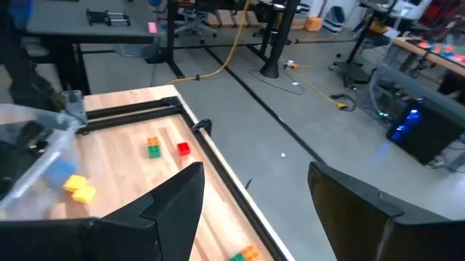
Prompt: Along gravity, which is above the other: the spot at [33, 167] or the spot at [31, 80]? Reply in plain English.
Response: The one that's higher is the spot at [31, 80].

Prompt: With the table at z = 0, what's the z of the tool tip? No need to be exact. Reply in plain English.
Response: The fingertips are 18 in off the table.

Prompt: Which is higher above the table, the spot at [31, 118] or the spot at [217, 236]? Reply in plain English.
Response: Of the spot at [31, 118] and the spot at [217, 236], the spot at [31, 118] is higher.

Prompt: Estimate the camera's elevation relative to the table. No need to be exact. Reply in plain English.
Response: The camera is 21 in above the table.

